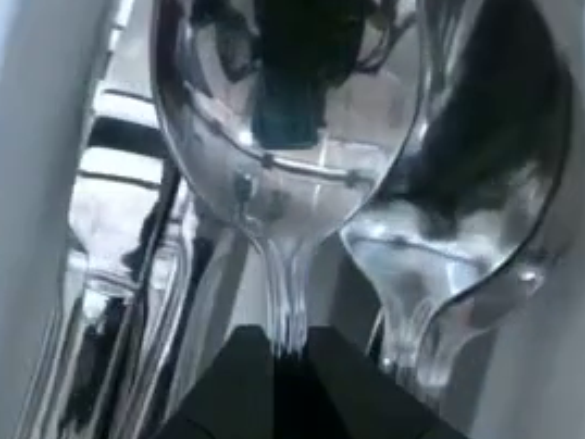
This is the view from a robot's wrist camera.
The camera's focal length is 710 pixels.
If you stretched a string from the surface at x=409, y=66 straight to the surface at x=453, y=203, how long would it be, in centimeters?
3.1
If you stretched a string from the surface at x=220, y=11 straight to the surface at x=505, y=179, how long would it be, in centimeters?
5.7
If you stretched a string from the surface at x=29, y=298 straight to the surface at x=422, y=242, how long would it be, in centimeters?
8.2
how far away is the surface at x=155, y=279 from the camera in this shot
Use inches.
5.7
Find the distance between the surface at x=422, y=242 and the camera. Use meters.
0.122
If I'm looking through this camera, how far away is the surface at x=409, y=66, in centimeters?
9.9
